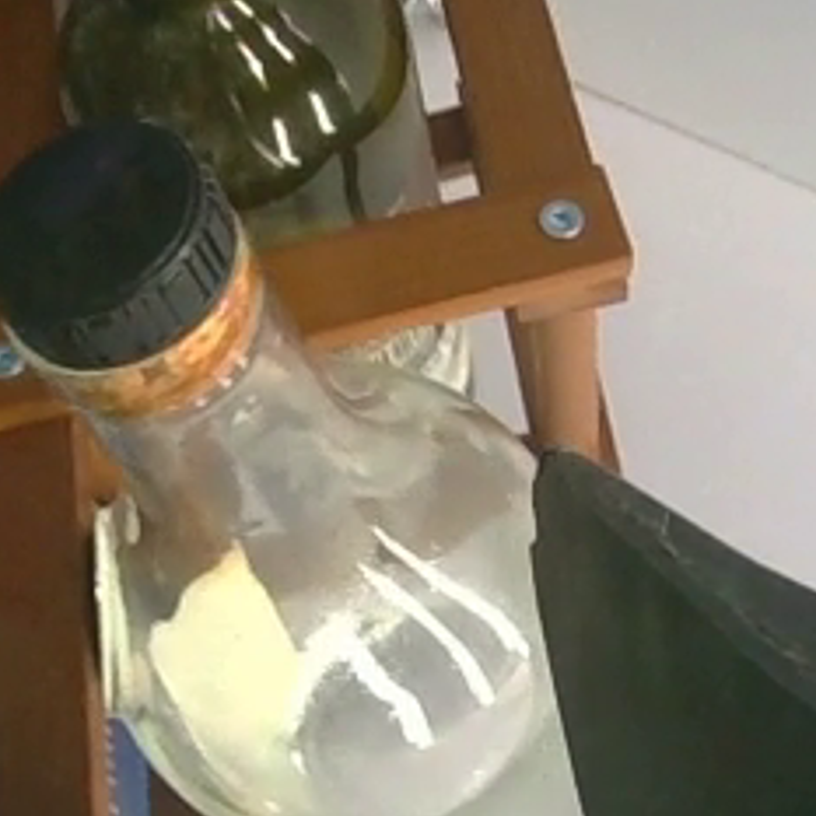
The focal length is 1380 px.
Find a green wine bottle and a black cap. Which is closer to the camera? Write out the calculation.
Green wine bottle: pixel (243, 26), depth ≈ 25.3 cm
Black cap: pixel (110, 236), depth ≈ 14.7 cm
Depths: 14.7 < 25.3
Closer to the camera: black cap
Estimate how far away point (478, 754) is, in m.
0.241
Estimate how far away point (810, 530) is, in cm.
54.2
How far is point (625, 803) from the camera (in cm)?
11.3
